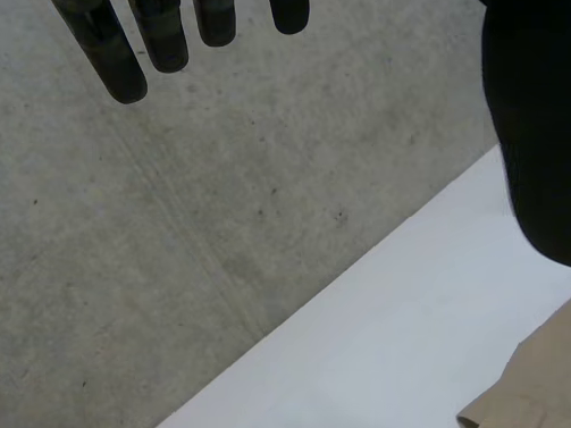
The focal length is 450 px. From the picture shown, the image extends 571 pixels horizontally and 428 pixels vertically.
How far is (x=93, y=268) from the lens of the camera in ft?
1.86

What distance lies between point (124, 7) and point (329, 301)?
488 mm

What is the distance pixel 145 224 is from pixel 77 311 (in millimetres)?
133

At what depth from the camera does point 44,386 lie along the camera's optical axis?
0.54 meters

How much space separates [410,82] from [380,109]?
0.09 meters

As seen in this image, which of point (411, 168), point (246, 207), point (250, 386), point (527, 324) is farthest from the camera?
point (411, 168)

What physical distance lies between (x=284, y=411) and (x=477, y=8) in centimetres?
84.4

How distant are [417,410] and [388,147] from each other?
51.0 centimetres

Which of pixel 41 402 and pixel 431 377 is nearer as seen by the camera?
pixel 431 377

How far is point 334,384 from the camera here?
424 mm

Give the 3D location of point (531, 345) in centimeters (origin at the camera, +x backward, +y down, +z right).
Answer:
(-31.4, 9.5, 17.7)

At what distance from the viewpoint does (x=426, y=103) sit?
2.622ft

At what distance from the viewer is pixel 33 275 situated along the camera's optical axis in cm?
53.9

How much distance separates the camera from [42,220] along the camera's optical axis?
21.52 inches

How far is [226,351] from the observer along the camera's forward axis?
623 millimetres

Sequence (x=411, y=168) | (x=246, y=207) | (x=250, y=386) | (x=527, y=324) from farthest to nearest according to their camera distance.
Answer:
(x=411, y=168), (x=246, y=207), (x=250, y=386), (x=527, y=324)

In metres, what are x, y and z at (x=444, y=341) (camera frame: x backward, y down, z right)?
(-0.383, 0.110, 0.138)

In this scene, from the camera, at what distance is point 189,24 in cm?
63.2

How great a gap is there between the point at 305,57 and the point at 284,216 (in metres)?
0.26

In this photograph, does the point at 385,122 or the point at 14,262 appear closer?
the point at 14,262

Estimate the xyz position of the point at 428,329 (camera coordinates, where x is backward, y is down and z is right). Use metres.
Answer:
(-0.414, 0.108, 0.134)

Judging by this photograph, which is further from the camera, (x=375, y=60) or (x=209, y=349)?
(x=375, y=60)

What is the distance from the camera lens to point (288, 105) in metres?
0.69
